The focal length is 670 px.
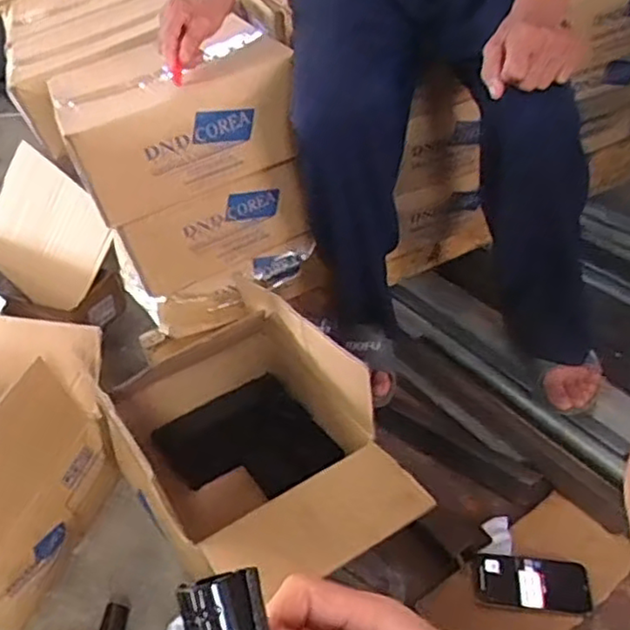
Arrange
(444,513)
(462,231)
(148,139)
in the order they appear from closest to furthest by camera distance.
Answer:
(148,139) → (444,513) → (462,231)

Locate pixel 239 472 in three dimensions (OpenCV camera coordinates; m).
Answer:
(-0.116, 0.243, 1.031)

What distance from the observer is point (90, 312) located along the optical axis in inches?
54.59

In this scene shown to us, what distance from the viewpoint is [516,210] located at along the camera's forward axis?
1222mm

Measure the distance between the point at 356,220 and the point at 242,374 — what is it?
319 millimetres

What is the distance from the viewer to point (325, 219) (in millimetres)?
1056

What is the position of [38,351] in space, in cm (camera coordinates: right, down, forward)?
(-41.1, 5.5, 99.2)

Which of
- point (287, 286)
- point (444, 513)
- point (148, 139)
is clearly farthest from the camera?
point (287, 286)

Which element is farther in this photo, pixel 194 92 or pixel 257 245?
pixel 257 245

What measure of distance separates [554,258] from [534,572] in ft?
2.12

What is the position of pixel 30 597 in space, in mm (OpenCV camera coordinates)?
(-380, 378, 891)

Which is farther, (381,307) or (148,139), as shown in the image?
(381,307)

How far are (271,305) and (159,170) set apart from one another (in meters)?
0.25

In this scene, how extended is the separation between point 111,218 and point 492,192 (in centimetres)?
64.4

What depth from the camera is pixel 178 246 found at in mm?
976

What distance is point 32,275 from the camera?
4.571 feet

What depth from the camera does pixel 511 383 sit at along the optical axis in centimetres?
109.9

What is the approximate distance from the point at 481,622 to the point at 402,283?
2.058ft

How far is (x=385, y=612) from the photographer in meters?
0.30

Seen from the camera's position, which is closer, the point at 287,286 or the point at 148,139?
the point at 148,139

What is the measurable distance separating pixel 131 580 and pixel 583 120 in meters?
1.06

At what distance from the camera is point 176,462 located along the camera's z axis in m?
1.08

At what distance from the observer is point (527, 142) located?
3.655 feet
